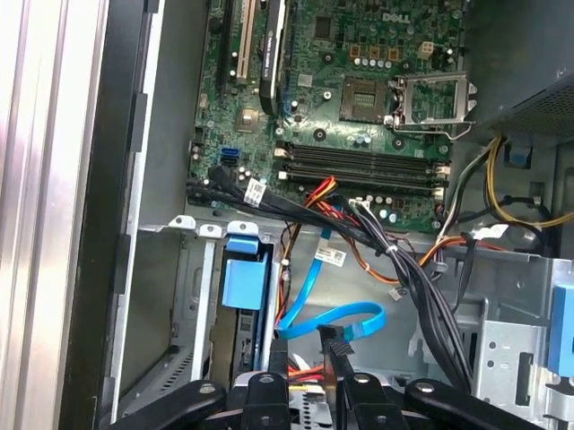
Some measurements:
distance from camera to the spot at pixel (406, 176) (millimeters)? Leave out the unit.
332
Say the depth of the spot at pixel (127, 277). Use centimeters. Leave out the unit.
19
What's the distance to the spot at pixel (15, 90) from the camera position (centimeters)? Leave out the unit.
37
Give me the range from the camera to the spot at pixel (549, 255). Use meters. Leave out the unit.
0.33
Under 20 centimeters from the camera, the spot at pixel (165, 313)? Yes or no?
no
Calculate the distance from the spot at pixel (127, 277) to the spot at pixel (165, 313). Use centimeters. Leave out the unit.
15
